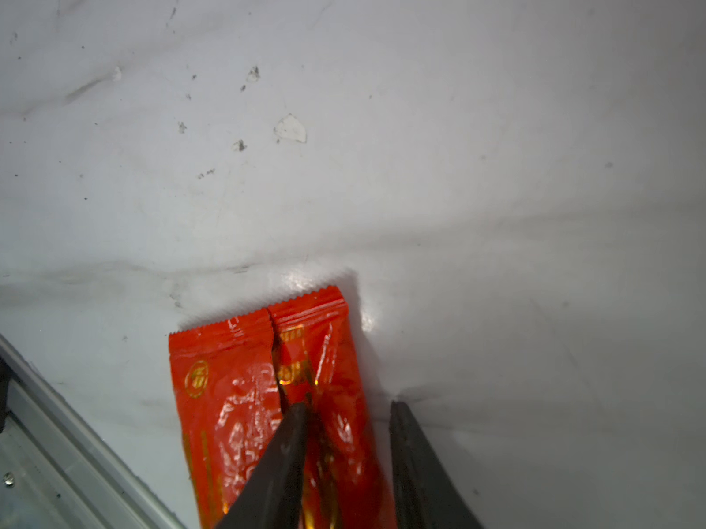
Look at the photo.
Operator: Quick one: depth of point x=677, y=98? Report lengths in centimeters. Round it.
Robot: 7 cm, roughly.
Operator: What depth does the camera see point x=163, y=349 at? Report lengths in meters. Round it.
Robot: I'd estimate 0.13 m.
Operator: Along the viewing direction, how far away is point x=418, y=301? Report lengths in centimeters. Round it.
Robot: About 9 cm from the camera.
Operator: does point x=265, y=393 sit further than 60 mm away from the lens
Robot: yes
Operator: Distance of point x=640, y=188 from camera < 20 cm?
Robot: yes
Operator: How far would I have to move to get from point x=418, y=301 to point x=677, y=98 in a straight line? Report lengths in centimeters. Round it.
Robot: Close to 7 cm.
